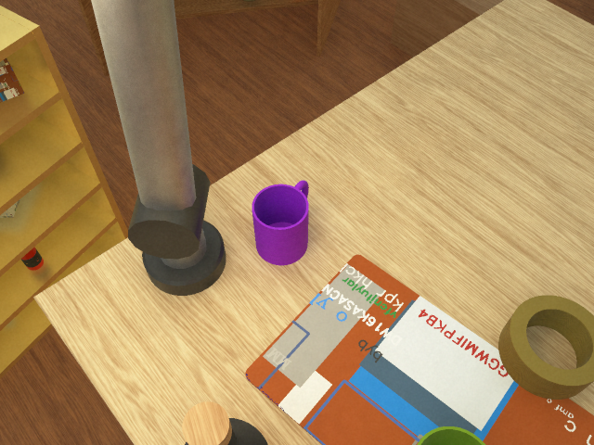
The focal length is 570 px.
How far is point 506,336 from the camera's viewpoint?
26.87 inches

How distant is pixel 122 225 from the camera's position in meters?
1.613

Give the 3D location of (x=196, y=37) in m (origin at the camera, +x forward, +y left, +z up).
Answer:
(2.290, 0.404, 0.742)

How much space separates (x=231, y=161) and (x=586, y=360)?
141.2 cm

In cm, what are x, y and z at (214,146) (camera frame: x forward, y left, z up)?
(194.9, 28.0, 25.8)

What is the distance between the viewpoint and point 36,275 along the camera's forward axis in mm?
1465

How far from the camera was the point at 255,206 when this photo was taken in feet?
2.442

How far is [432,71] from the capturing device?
1.011 m

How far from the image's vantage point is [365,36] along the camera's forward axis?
229.4cm

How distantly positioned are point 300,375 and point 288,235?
173 mm

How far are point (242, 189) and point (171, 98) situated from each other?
0.352 metres

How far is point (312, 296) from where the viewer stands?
75.4 centimetres

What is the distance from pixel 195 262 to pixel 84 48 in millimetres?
1823

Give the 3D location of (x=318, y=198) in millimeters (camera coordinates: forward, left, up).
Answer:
(847, -32, 35)

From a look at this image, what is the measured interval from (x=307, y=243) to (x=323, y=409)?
8.98 inches

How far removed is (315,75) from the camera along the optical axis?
2.159 metres

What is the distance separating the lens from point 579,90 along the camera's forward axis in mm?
983

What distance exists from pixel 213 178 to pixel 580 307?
135.5 centimetres
